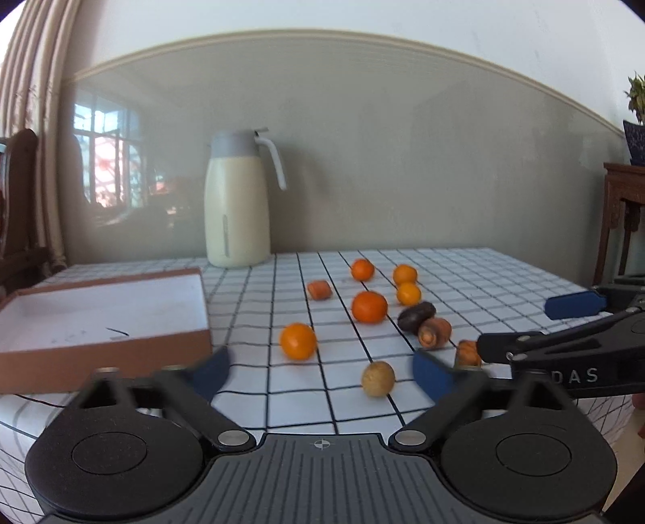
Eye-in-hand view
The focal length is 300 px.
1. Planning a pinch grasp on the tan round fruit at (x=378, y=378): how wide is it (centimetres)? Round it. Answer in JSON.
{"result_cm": 3}
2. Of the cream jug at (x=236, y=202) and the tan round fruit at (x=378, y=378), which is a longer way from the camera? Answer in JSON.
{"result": "cream jug"}
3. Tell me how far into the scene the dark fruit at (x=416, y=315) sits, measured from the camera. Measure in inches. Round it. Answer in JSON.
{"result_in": 12}
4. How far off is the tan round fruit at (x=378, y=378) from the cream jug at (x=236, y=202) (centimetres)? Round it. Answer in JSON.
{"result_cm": 44}
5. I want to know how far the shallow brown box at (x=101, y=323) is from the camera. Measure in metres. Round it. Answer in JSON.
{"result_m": 0.32}
